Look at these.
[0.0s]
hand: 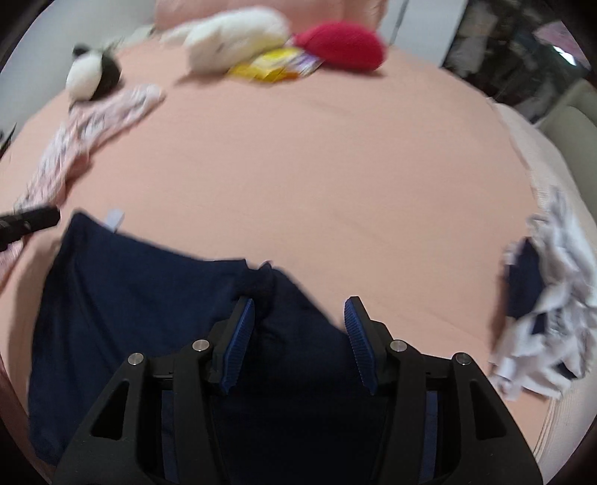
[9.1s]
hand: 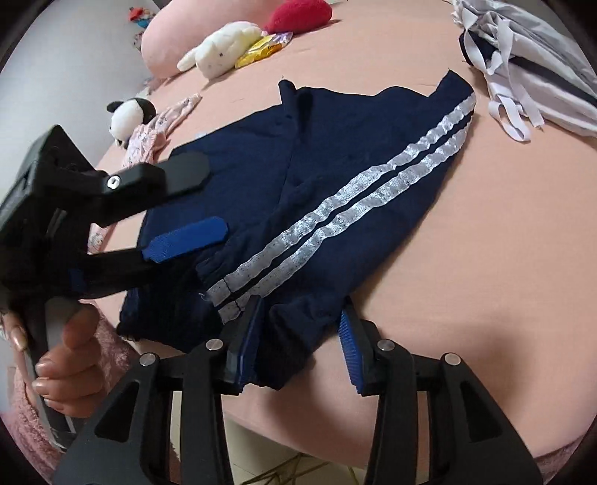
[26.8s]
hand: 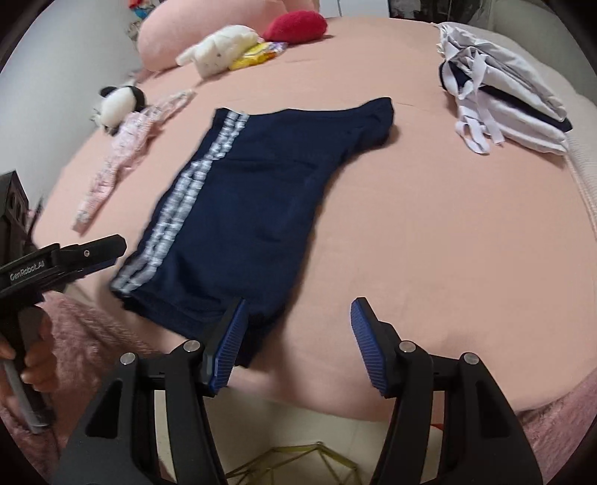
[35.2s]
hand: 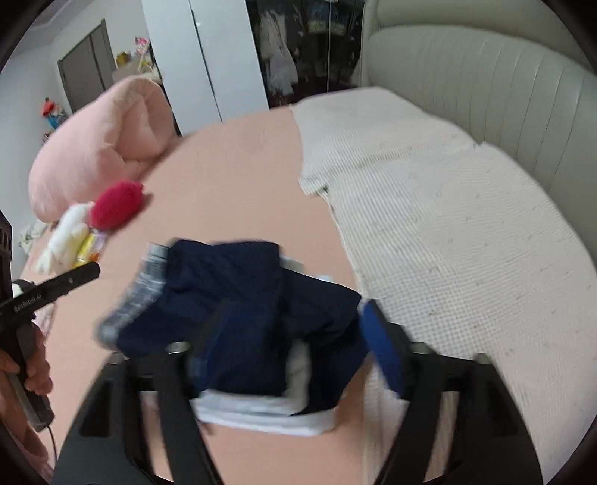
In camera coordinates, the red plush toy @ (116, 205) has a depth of 47 centimeters.
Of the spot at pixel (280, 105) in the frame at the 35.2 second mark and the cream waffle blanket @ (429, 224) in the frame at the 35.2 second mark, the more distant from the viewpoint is the spot at pixel (280, 105) in the frame at the 35.2 second mark.
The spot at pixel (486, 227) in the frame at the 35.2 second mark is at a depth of 23 centimeters.
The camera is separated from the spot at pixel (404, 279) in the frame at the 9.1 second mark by 13 centimeters.
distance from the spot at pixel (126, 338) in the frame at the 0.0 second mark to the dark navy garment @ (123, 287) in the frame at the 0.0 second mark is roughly 4 centimeters
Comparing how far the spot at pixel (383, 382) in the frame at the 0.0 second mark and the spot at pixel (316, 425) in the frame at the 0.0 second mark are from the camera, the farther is the spot at pixel (316, 425) in the frame at the 0.0 second mark.
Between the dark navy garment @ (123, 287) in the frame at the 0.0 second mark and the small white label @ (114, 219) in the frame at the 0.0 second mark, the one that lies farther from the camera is the small white label.
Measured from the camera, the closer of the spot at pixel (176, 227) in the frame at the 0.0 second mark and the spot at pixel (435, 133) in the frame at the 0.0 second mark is the spot at pixel (176, 227) in the frame at the 0.0 second mark.
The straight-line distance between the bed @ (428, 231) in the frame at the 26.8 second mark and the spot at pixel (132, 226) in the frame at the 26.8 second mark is 33 centimeters.
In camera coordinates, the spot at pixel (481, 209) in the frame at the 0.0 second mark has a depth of 23 centimeters.
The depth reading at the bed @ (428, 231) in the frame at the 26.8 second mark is 17 centimeters.
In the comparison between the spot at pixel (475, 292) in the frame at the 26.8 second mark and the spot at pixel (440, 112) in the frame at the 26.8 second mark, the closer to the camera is the spot at pixel (475, 292) in the frame at the 26.8 second mark.
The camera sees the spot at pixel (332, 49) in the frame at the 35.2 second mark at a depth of 131 centimeters.
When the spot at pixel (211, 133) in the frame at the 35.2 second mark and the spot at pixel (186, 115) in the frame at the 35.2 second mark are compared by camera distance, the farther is the spot at pixel (186, 115) in the frame at the 35.2 second mark.
